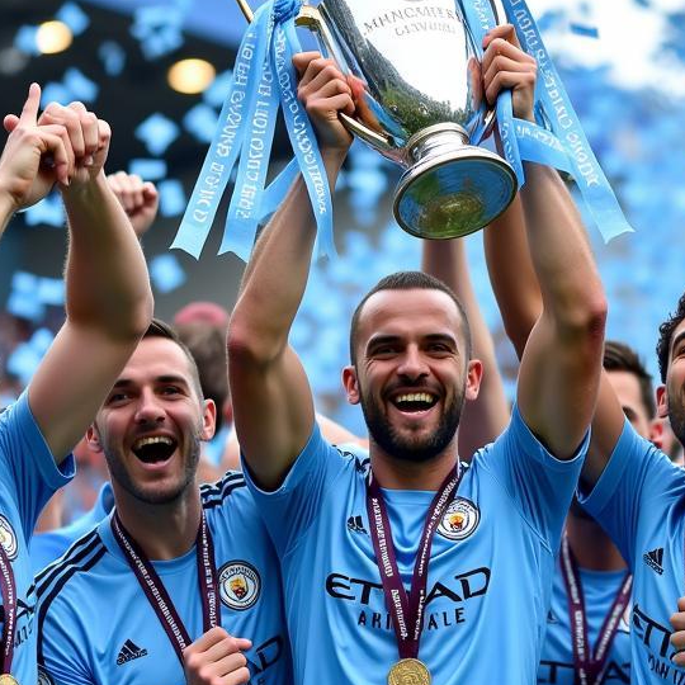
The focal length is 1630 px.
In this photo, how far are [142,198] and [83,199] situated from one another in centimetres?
71

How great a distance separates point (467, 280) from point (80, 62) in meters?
11.0

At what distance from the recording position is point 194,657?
11.1ft

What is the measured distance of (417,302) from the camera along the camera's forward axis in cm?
392

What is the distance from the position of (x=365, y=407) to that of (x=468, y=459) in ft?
2.79

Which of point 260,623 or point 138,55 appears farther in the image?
point 138,55

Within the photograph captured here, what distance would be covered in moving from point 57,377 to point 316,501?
2.19 ft

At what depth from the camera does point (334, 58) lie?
371 centimetres

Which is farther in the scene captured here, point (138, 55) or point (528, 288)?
point (138, 55)

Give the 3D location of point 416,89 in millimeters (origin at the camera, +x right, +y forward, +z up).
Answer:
(157, 3473, 531)

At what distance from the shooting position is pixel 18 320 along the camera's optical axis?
15364 millimetres

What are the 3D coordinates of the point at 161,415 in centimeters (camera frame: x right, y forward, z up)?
(-44, 403, -18)

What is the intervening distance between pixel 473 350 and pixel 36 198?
4.17ft

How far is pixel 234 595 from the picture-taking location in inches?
154

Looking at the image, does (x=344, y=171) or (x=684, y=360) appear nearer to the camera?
(x=684, y=360)

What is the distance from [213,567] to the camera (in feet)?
12.9

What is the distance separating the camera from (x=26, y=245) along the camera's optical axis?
18.8m

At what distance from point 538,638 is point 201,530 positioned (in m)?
0.89

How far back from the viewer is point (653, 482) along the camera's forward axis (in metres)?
4.03

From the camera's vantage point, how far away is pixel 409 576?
12.2 feet

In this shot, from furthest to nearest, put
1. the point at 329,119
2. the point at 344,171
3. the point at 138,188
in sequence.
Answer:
the point at 344,171, the point at 138,188, the point at 329,119

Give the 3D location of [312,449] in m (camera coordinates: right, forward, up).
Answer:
(-0.07, 3.85, -0.25)

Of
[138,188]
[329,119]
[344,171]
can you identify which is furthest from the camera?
[344,171]
